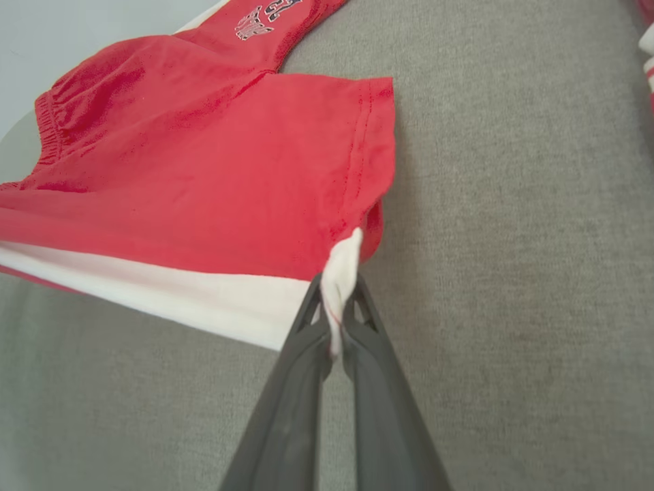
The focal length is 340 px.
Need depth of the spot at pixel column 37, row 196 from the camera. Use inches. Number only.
10
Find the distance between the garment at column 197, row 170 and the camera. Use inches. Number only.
9
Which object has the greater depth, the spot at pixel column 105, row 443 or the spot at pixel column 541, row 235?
spot at pixel column 105, row 443
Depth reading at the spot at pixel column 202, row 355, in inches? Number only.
7
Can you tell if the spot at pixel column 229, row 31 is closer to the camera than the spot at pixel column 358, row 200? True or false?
false
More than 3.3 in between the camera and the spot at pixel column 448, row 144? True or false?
true
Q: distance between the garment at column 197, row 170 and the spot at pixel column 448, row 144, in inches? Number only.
6
